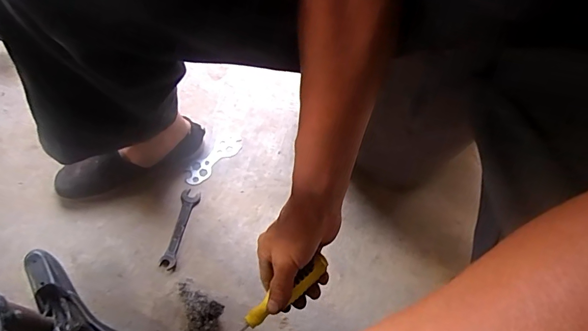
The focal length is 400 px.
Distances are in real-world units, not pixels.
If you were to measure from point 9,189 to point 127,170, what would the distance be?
0.216 metres

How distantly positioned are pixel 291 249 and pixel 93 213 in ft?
1.431

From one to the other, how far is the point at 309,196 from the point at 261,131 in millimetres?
393

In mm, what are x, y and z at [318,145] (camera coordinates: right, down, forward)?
(23, -19, 374)

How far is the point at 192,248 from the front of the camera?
2.084 ft

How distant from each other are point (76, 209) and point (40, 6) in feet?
1.580

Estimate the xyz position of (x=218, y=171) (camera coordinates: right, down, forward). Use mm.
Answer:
(-134, 10, 710)

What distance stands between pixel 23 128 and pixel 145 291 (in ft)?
1.336

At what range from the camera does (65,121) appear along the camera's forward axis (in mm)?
432

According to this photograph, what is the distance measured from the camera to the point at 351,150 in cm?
38.3

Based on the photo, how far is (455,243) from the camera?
0.639 m

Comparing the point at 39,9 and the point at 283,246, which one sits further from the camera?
the point at 283,246

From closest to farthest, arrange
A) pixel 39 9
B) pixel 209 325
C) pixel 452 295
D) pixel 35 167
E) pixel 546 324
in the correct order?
pixel 546 324, pixel 452 295, pixel 39 9, pixel 209 325, pixel 35 167

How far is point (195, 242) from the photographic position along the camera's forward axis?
64.1cm

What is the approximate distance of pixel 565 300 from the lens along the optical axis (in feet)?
0.318

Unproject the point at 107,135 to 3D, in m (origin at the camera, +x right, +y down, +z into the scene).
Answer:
(-0.224, -0.036, 0.477)

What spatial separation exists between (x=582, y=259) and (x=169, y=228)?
62.9 cm

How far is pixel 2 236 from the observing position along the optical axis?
0.635 m

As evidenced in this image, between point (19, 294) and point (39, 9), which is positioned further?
point (19, 294)

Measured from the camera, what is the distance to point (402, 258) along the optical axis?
24.78 inches

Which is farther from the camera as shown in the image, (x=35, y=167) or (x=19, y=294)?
(x=35, y=167)

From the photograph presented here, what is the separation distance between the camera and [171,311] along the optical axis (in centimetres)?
58.5

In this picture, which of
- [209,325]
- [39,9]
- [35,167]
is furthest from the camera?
[35,167]
